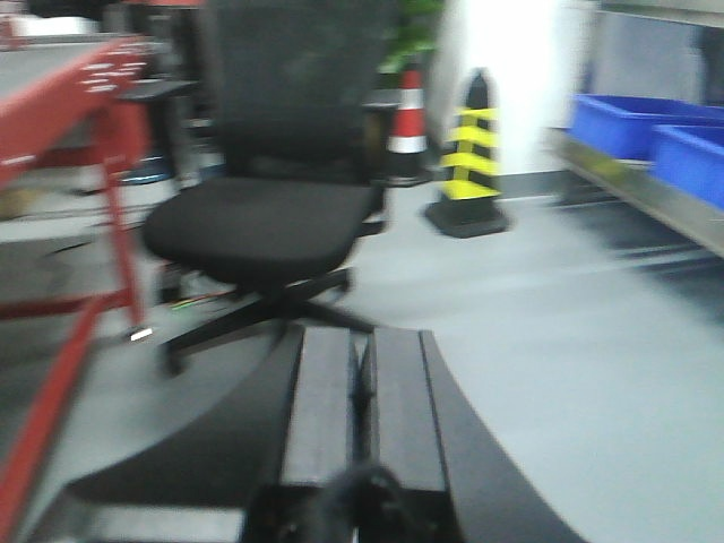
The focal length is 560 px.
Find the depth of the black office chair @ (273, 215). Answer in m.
The depth is 1.251 m.
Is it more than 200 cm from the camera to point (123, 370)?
No
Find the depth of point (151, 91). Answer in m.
Around 1.453 m.
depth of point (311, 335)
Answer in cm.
About 11.9 cm.
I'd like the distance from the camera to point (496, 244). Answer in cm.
That's 218.3 cm.
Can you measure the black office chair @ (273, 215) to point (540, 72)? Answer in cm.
Roughly 161.4 cm.
